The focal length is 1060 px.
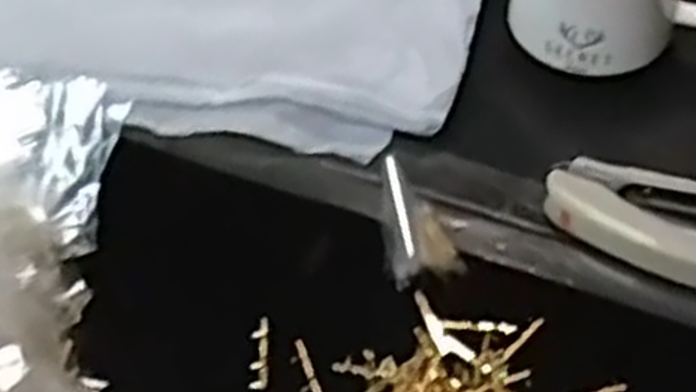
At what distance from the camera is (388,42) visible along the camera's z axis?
56.3 centimetres

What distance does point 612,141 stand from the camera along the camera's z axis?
533 mm

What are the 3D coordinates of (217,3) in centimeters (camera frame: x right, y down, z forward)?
(-7.2, -10.8, 60.1)

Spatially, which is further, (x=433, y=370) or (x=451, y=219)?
(x=451, y=219)

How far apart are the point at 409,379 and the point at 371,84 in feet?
0.533

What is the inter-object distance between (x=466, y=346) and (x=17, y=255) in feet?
0.668

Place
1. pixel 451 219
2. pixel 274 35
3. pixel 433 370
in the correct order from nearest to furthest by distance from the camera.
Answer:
pixel 433 370, pixel 451 219, pixel 274 35

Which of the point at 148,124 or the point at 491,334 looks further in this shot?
the point at 148,124

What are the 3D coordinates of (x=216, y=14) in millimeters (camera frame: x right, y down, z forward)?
(-72, -102, 596)

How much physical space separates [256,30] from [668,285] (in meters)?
0.261

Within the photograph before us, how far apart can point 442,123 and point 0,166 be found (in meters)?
0.210

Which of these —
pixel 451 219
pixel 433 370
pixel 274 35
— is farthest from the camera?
pixel 274 35

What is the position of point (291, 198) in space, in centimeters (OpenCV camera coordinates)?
(-2.7, 0.1, 52.7)

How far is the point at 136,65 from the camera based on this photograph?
0.571m

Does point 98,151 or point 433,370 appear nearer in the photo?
point 433,370

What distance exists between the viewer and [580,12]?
1.708ft

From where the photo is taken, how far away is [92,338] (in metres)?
0.483

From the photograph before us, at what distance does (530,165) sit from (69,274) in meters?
0.225

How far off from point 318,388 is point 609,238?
0.148 m

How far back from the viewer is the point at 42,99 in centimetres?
53.3

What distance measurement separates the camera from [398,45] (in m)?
0.558

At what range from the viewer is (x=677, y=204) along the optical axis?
495 millimetres

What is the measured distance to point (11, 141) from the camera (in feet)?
1.708
